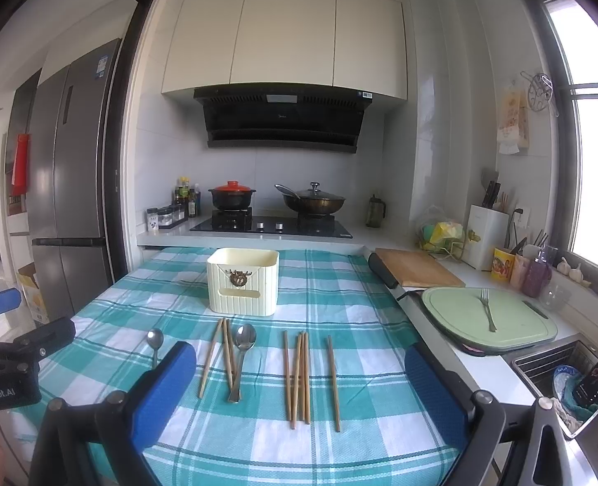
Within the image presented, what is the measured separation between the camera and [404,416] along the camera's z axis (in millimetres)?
291

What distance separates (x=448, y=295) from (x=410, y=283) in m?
0.109

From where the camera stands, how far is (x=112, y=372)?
0.316 m

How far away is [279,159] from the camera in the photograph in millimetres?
1501

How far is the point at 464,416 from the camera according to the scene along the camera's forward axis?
5.3 cm

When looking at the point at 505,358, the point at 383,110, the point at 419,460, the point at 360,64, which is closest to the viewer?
the point at 419,460

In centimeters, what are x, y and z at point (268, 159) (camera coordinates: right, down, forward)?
(-18.9, -51.8, 150.0)

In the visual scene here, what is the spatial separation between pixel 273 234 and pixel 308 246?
0.176m

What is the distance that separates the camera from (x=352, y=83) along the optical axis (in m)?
1.041

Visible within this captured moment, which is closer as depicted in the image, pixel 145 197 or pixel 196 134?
pixel 145 197

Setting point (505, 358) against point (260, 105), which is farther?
point (260, 105)

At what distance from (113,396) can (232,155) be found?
159.1cm

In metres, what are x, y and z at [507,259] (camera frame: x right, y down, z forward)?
(0.769, 0.039, 0.700)

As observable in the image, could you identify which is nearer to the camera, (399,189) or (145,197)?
(145,197)

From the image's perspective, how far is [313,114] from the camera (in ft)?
4.155

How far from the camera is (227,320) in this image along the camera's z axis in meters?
0.530

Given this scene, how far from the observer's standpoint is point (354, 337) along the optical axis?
1.661 ft

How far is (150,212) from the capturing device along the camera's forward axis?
1.040 metres

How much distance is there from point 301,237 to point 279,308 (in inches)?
19.81

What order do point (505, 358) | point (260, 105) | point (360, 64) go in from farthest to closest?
point (260, 105) → point (360, 64) → point (505, 358)

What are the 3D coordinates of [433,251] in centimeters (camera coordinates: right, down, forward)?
(56.7, 2.4, 96.2)

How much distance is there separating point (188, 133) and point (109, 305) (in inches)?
50.39

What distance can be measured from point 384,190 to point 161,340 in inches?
54.07
